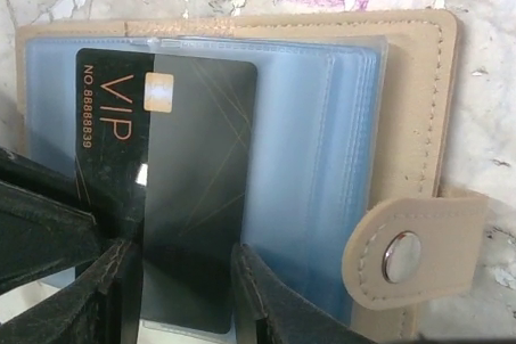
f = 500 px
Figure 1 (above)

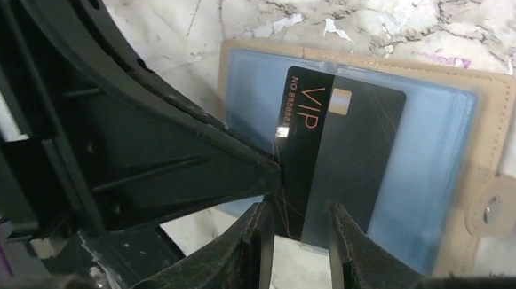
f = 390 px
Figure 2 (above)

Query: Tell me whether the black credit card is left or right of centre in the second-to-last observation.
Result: Left
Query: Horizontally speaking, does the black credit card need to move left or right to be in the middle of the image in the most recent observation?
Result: Left
